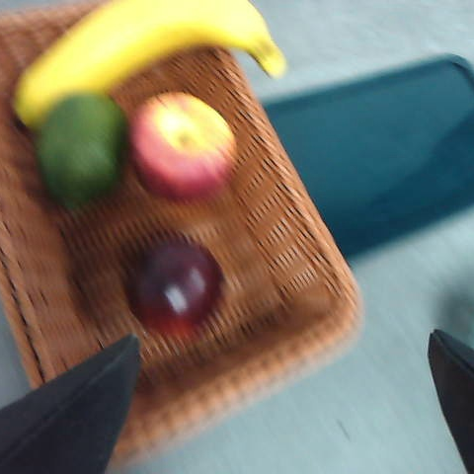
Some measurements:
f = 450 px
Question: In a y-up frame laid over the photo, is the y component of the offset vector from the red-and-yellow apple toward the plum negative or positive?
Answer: Negative

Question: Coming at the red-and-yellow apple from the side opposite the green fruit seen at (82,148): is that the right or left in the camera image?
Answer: Right

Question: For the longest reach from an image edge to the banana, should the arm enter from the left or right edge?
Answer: Right

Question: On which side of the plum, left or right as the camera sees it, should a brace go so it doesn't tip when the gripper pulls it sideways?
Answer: Right

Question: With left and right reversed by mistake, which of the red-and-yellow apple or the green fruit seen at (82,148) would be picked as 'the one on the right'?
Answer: The green fruit

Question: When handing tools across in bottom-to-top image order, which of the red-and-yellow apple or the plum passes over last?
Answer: The red-and-yellow apple

